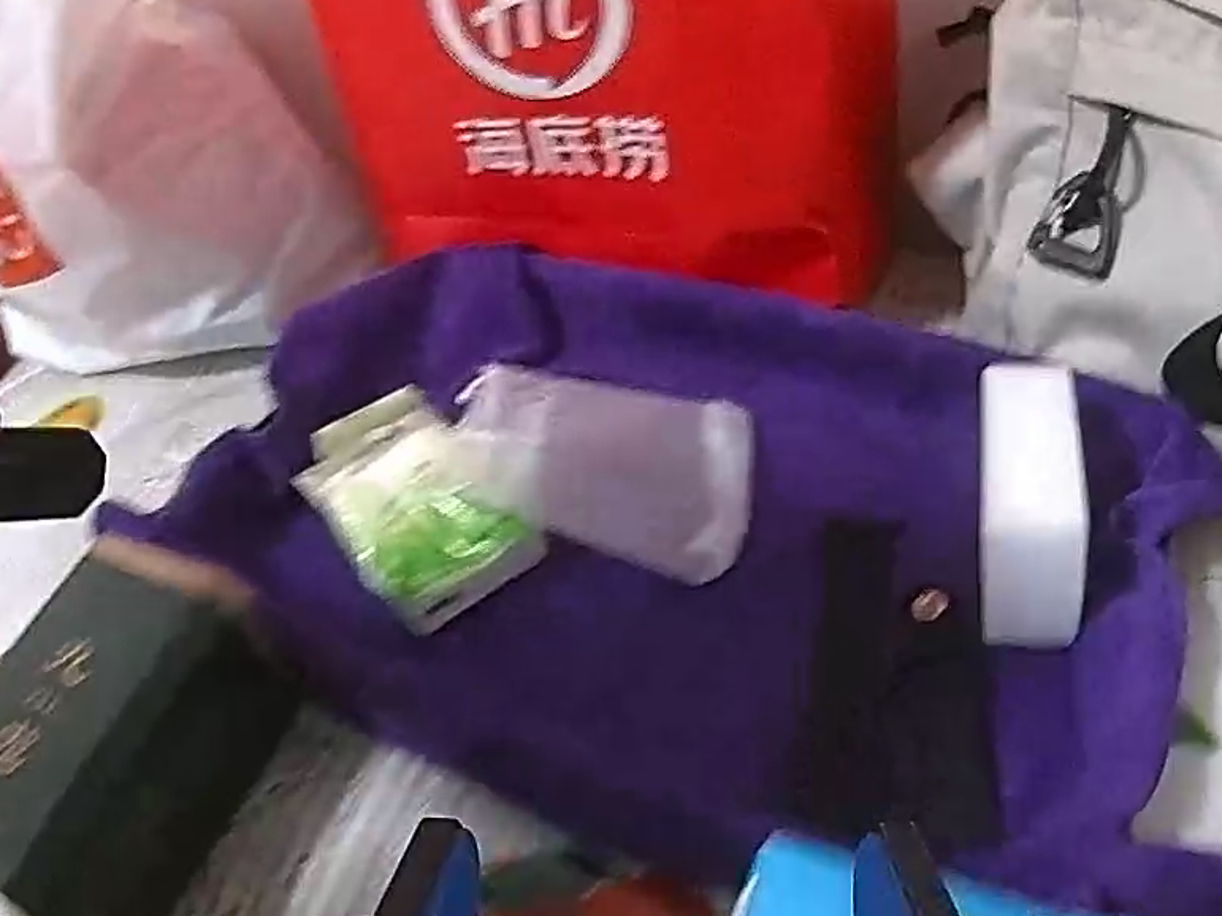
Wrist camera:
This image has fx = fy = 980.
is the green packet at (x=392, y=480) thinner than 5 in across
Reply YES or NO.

YES.

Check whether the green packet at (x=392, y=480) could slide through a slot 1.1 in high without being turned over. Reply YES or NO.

NO.

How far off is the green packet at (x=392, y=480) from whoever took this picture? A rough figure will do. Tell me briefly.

Close to 13 in.

